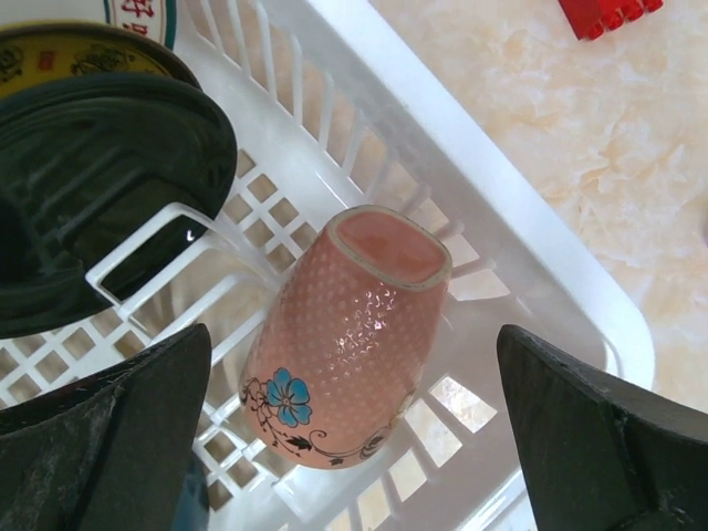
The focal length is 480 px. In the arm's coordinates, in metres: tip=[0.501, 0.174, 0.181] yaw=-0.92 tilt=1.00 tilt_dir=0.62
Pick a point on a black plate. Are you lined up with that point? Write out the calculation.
Black plate: pixel (33, 187)
Spot straight below the gripper: (351, 333)
Error right in the picture ≈ -0.124 m
Error up in the picture ≈ 0.055 m
Picture right, in the arm's axes = (cos(yaw), sin(yaw)) = (cos(-0.92), sin(-0.92)) = (0.606, -0.796)
Picture up, in the arm's axes = (-sin(yaw), cos(yaw)) = (0.796, 0.606)
Move = error right · picture right + error up · picture up = -0.124 · (0.606, -0.796) + 0.055 · (0.796, 0.606) = (-0.031, 0.132) m
Target = tip + move = (0.501, 0.174) + (-0.031, 0.132) = (0.470, 0.306) m
Length of the move = √((-0.031)² + 0.132²) = 0.136 m
Lined up (within 0.02 m)? 0.136 ≥ 0.02, so no
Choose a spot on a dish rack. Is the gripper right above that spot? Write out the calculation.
Dish rack: pixel (358, 135)
Spot straight below the gripper: (351, 333)
Error right in the picture ≈ 0.003 m
Error up in the picture ≈ 0.087 m
Picture right, in the arm's axes = (cos(yaw), sin(yaw)) = (cos(-0.92), sin(-0.92)) = (0.606, -0.796)
Picture up, in the arm's axes = (-sin(yaw), cos(yaw)) = (0.796, 0.606)
Move = error right · picture right + error up · picture up = 0.003 · (0.606, -0.796) + 0.087 · (0.796, 0.606) = (0.071, 0.050) m
Target = tip + move = (0.501, 0.174) + (0.071, 0.050) = (0.572, 0.224) m
Length of the move = √(0.071² + 0.050²) = 0.087 m
Lined up (within 0.02 m)? 0.087 ≥ 0.02, so no
